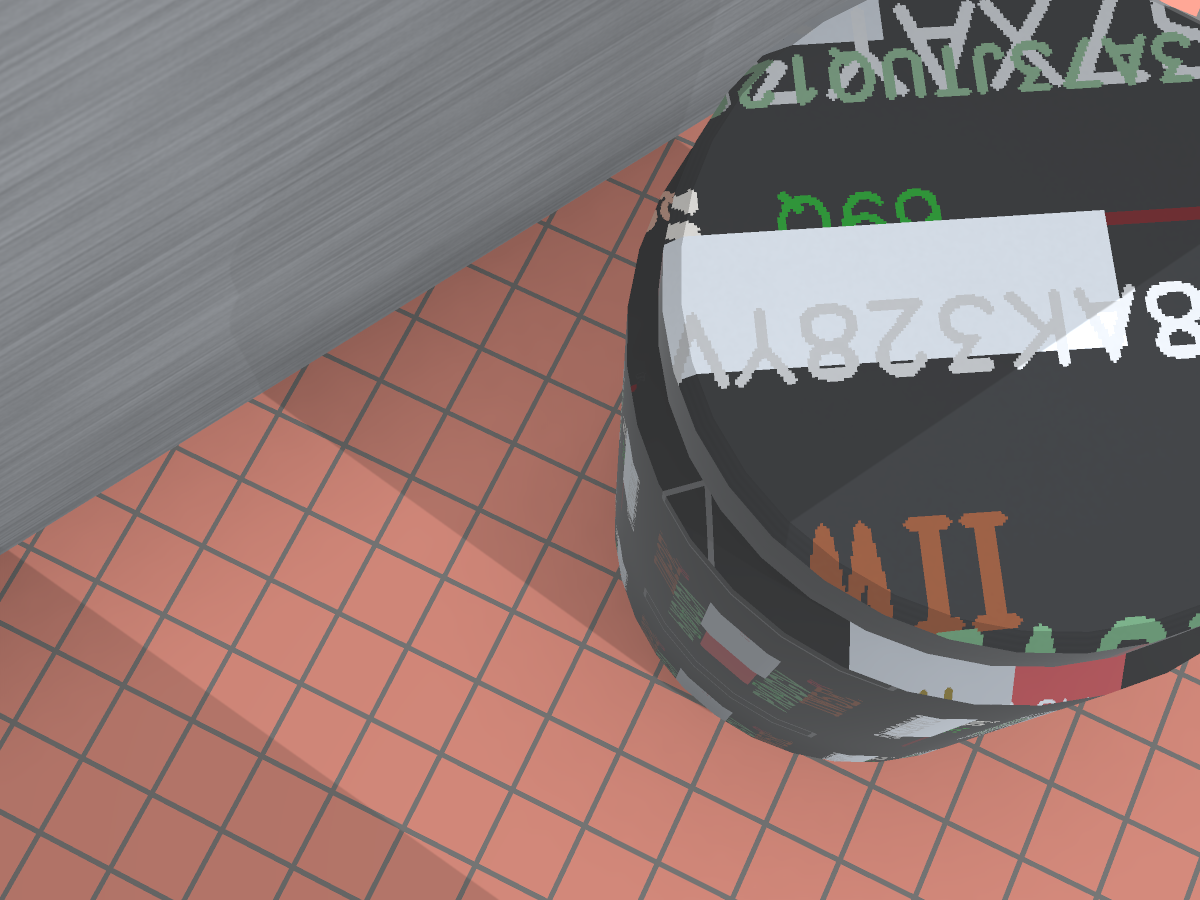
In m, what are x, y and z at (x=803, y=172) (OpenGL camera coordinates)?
(0.023, 0.032, -0.168)

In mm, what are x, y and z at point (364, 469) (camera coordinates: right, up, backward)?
(-46, -4, -291)

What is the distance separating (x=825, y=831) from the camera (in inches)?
10.74

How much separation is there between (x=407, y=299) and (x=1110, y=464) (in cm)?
16.9

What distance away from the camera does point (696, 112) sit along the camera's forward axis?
302mm

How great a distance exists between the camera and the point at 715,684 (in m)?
0.243

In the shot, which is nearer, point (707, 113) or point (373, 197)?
point (373, 197)

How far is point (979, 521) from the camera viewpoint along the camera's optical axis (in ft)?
0.516

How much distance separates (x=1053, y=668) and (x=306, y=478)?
0.539ft

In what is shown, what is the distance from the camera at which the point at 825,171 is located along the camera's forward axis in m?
0.168

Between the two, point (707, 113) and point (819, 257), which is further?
point (707, 113)

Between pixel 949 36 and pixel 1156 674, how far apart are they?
0.257 ft

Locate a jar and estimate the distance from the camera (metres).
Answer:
[923,376], 0.162 metres

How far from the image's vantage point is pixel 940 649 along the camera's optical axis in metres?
0.163

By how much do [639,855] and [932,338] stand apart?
14.2 cm

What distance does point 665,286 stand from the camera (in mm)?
166

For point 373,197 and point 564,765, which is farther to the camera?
point 564,765

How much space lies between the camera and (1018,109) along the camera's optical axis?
170mm
